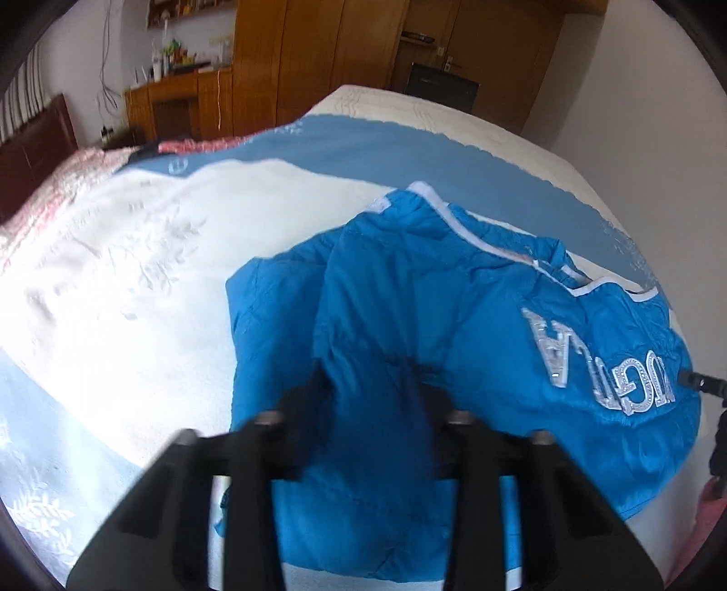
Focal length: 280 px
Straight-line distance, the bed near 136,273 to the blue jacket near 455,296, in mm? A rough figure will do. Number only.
272
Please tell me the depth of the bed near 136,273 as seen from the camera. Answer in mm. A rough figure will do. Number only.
190
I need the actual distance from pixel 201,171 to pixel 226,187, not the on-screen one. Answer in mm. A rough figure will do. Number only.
71
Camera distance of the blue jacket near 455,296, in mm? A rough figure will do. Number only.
181
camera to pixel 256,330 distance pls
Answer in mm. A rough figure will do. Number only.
133
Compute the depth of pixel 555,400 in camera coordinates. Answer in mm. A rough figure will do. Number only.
148
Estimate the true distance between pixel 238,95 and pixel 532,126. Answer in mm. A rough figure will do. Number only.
2365
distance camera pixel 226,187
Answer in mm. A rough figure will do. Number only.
269
